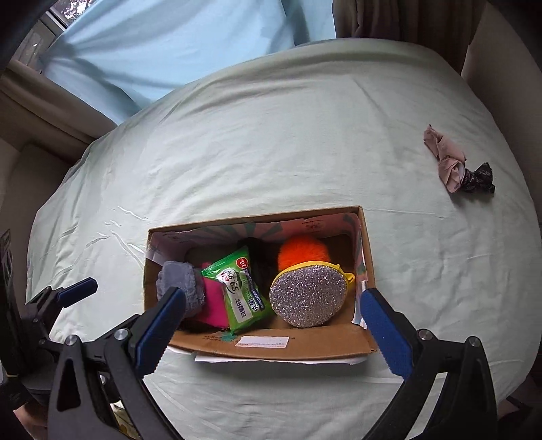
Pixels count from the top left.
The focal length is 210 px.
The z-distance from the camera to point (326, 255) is 24.8 centimetres.
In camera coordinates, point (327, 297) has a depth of 23.7 centimetres.
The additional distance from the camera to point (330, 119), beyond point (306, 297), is 11.1 centimetres.
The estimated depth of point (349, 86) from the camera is 36.2 centimetres.
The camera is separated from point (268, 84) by 41.9 centimetres.
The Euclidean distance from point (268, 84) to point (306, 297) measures 47.8 centimetres.
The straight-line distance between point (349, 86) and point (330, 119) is 12.1 centimetres.
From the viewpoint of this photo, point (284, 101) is 39.8 centimetres away.
